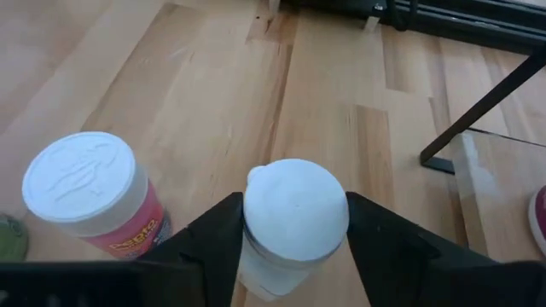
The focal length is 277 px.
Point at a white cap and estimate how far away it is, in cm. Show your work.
Position in the image: (296, 207)
Opposite edges: (244, 210), (348, 210)
Size in the image = 348 − 244 = 104 px
Physical size ≈ 3.7 cm
Depth = focal length × physical size / size in the image = 277 × 3.7 / 104 = 9.9 cm
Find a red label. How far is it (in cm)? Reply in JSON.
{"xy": [133, 232], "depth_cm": 12.0}
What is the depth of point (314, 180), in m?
0.104
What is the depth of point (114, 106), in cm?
21.1
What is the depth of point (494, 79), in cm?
28.4
